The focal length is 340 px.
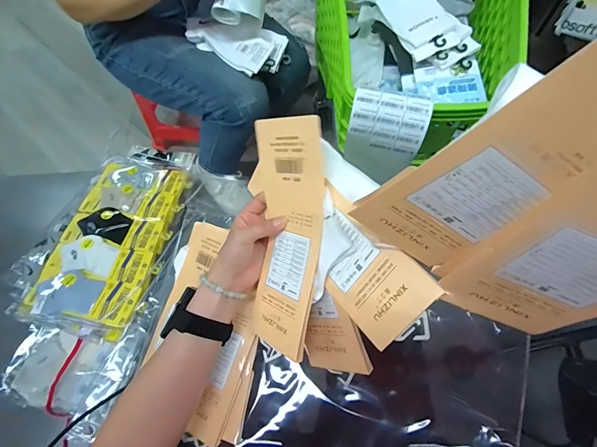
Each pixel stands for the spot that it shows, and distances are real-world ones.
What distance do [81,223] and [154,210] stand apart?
0.579 ft

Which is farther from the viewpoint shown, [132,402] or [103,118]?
[103,118]

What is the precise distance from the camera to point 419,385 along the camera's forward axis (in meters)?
0.380

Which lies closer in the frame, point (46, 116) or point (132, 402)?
point (132, 402)

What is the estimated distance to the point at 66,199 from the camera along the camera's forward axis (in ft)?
4.628

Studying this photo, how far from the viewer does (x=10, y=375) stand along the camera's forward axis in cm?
84.0

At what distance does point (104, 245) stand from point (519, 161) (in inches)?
35.08

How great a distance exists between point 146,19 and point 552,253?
88.1 centimetres

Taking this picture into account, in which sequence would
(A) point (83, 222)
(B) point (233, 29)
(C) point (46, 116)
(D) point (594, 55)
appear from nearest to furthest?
(D) point (594, 55), (B) point (233, 29), (A) point (83, 222), (C) point (46, 116)

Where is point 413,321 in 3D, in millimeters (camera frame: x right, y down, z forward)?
(104, 89, 312)

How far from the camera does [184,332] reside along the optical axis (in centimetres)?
38.3

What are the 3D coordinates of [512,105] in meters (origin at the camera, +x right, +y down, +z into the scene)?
(0.096, -0.053, 0.155)

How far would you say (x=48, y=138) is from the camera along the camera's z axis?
1.387 metres

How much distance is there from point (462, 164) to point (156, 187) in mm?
890

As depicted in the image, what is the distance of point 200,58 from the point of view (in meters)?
0.719

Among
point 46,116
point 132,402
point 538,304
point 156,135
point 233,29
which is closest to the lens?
point 538,304

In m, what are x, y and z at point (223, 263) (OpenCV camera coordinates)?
(-0.087, 0.047, 0.396)

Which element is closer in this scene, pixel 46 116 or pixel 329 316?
pixel 329 316

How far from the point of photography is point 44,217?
4.520ft

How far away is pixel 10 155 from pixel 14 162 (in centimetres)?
3.8

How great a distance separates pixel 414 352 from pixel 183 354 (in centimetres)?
25.7

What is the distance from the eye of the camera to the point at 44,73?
147.8 centimetres

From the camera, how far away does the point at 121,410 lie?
1.172 ft
